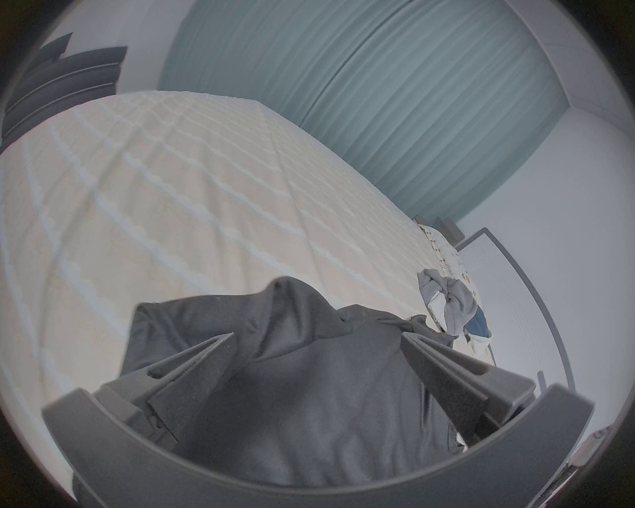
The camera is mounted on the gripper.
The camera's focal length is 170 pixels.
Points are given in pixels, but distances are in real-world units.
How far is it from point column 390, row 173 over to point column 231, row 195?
1.407 m.

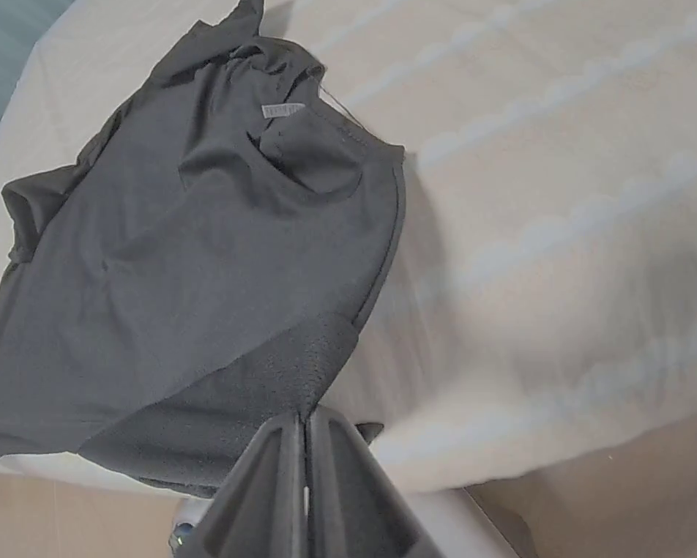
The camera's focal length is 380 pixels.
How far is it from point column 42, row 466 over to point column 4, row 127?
1.056 m.

